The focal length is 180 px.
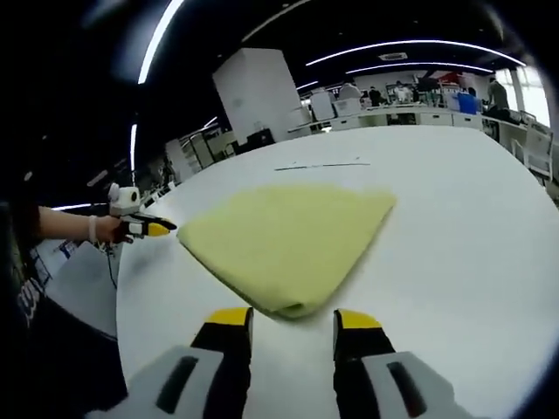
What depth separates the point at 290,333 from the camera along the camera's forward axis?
119 millimetres

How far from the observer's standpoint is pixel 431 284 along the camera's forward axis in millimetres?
105

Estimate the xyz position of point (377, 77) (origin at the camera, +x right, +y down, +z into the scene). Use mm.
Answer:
(2717, -4521, 3890)

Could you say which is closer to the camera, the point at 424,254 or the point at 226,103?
the point at 424,254

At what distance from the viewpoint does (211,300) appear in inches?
6.69

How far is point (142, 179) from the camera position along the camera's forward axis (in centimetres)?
413.8

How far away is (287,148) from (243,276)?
0.780 metres

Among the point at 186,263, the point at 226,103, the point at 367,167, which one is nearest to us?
the point at 186,263

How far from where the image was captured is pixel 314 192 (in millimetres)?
299

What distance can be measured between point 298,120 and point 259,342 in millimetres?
2755

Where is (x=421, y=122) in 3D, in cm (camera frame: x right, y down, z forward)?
(143.9, -110.0, 141.6)

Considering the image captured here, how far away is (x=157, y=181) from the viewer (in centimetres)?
448.1

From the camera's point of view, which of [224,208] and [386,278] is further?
[224,208]

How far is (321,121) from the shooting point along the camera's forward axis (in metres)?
2.172

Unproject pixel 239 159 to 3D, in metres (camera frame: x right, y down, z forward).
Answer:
(-0.343, -0.433, 1.172)

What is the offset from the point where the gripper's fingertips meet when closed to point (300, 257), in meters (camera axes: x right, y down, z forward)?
(-0.002, -0.021, 0.050)

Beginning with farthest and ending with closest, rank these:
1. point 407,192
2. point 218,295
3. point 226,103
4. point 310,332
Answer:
point 226,103 → point 407,192 → point 218,295 → point 310,332

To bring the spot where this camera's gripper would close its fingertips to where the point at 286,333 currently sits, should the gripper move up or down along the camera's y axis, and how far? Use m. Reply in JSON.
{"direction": "down", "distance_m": 0.026}

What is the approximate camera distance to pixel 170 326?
0.149 meters

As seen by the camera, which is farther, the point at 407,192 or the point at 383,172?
the point at 383,172

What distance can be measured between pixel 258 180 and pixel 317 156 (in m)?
0.191

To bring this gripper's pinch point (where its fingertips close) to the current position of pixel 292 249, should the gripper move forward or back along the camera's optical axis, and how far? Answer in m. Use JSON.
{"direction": "forward", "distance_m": 0.066}

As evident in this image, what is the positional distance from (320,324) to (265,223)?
0.170 metres

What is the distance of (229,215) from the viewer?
1.119 ft

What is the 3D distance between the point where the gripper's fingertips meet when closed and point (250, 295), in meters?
0.057

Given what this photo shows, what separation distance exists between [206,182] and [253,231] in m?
0.726

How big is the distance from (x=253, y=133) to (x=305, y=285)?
2.924 meters
